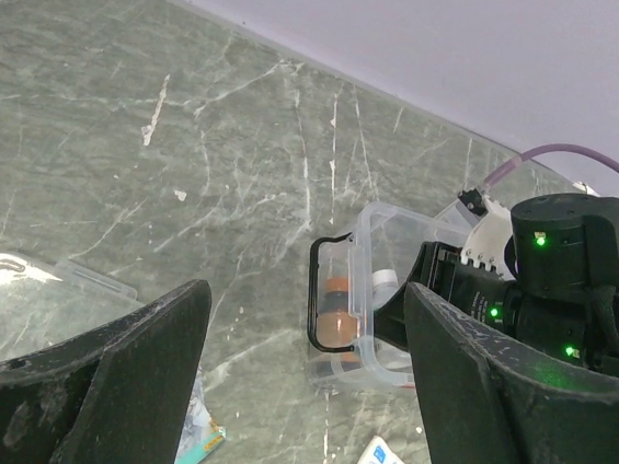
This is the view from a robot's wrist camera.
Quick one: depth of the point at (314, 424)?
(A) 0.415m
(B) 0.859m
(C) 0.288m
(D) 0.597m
(A)
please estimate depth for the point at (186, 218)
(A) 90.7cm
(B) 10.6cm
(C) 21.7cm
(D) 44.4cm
(D)
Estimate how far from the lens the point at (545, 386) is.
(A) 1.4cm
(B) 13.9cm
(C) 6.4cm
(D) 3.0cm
(C)
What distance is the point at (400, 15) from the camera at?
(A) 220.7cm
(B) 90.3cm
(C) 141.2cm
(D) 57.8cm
(D)
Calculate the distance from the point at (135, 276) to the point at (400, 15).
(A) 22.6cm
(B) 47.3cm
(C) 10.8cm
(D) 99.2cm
(B)
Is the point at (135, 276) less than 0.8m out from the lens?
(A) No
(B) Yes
(B)
